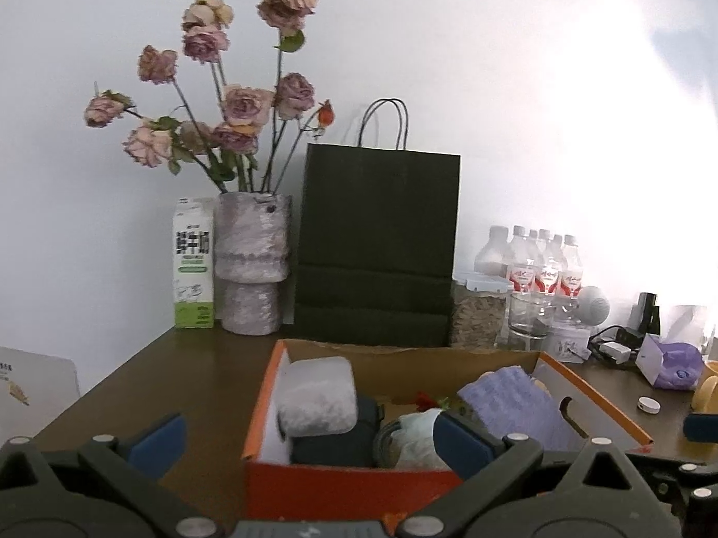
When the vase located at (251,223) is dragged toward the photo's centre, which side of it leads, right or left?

right

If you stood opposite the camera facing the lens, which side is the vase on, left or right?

right

